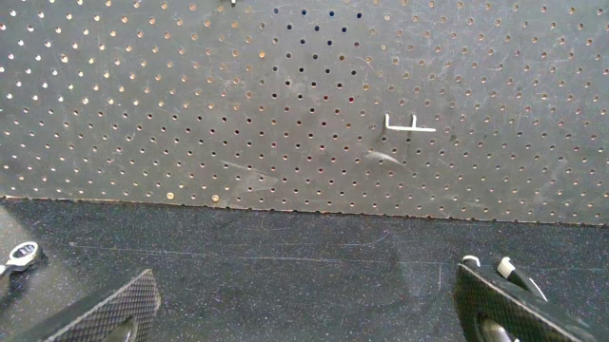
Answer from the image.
<question>What distance along the pointing axis separates the jaws from the pegboard seen at (200, 103)?</question>
<answer>23.9 cm</answer>
<question>Where is the pegboard seen at (200, 103) left-right relative to the gripper fingers, and how far?</question>
<answer>left by 11.6 cm</answer>
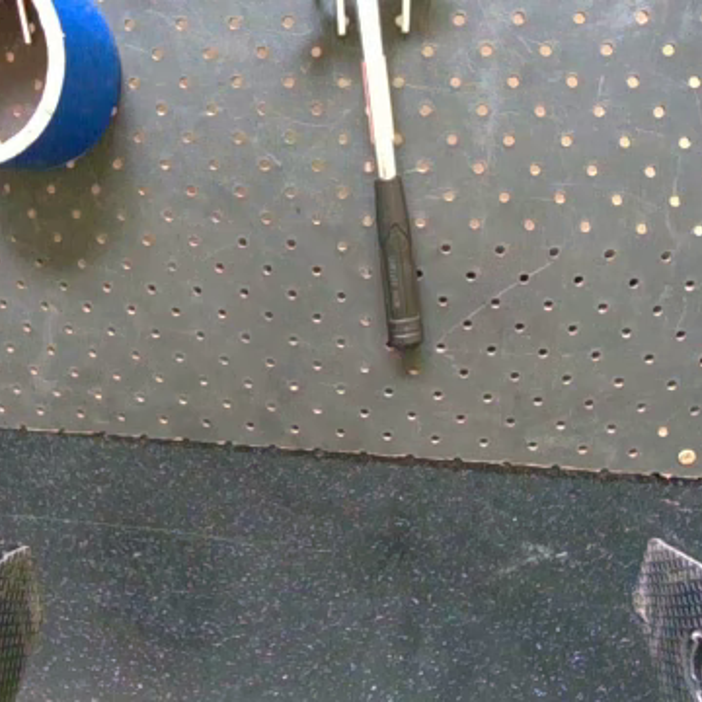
<question>What distance along the pointing axis separates the jaws from the tape roll seen at (84, 57)?</question>
<answer>23.3 cm</answer>
<question>Where is the tape roll seen at (84, 57) left-right relative to the gripper fingers, and how far?</question>
<answer>left by 11.7 cm</answer>
